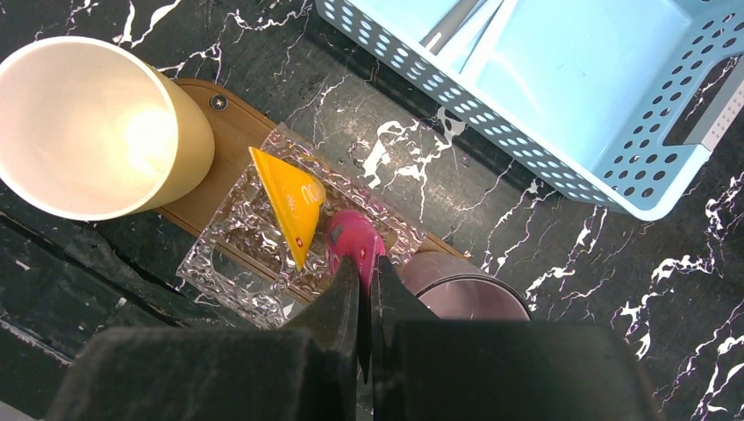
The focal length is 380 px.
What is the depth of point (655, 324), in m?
0.358
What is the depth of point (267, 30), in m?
0.294
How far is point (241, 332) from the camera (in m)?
0.034
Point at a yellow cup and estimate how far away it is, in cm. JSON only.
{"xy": [107, 138], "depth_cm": 21.3}
